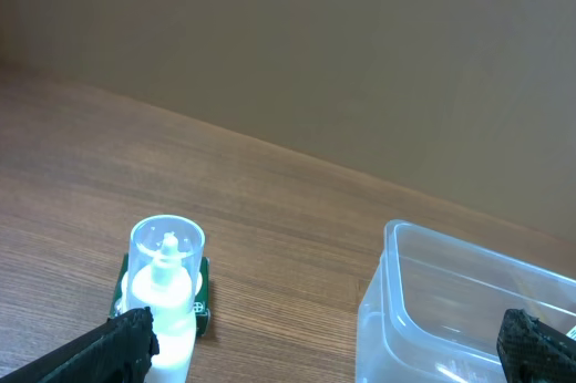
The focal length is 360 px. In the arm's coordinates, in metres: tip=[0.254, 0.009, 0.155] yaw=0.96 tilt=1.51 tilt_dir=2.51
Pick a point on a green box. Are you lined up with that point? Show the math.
Green box: pixel (203, 303)
Where the gripper would land, going straight down: below the image
Offset right in the image ≈ -0.047 m
Offset up in the image ≈ 0.125 m
Image right, in the arm's axes = (cos(yaw), sin(yaw)) = (cos(0.96), sin(0.96)) = (0.574, 0.819)
Image up, in the arm's axes = (-sin(yaw), cos(yaw)) = (-0.819, 0.574)
Move = offset right × image right + offset up × image up = -0.047 × (0.574, 0.819) + 0.125 × (-0.819, 0.574) = (-0.129, 0.033) m
Target = tip + move = (0.254, 0.009) + (-0.129, 0.033) = (0.125, 0.042) m
Length of the move = √((-0.129)² + 0.033²) = 0.133 m
Lined up (within 0.02 m)? 0.133 ≥ 0.02, so no
